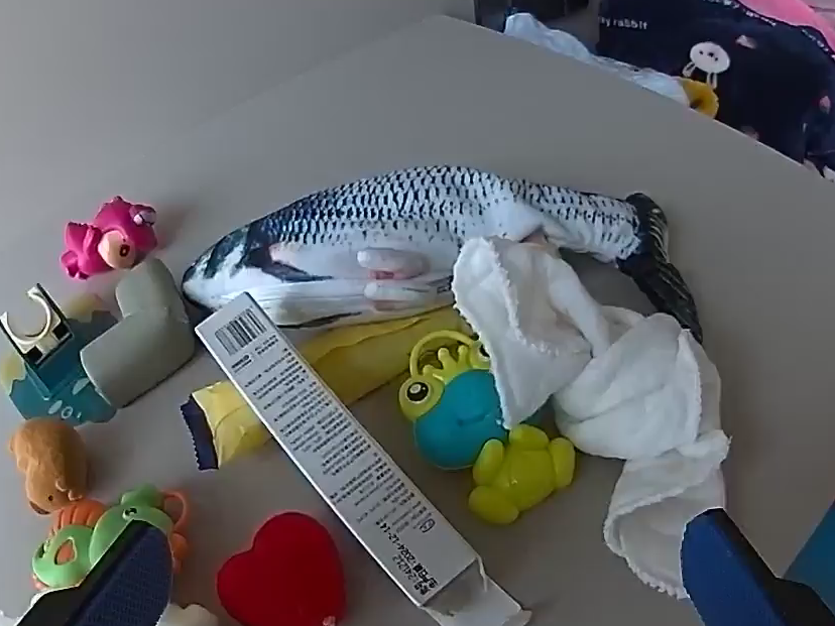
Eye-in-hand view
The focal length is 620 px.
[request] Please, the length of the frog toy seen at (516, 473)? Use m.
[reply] About 0.044 meters.
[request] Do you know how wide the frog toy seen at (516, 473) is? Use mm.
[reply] About 29 millimeters.
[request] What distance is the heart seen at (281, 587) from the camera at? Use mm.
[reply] About 204 millimeters.
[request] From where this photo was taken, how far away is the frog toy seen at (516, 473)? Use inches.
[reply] About 8.9 inches.
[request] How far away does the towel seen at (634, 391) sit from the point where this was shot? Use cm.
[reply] About 21.1 centimeters.
